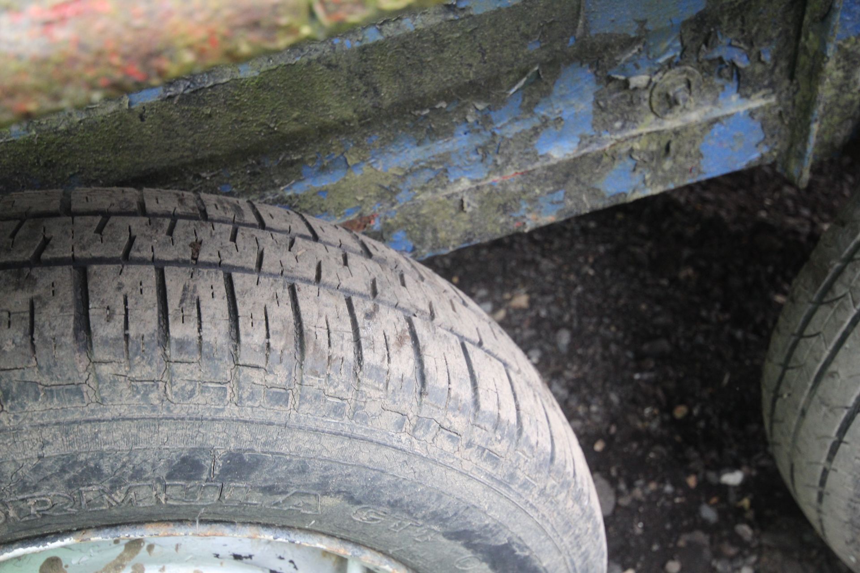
Camera-to-worn tread block at (105,201) range? Measure in millimeters.
Answer: 394 millimetres
how far is it the worn tread block at (105,201) to the tread groove at (298,333)
Measure in millimeters.
Answer: 92 millimetres
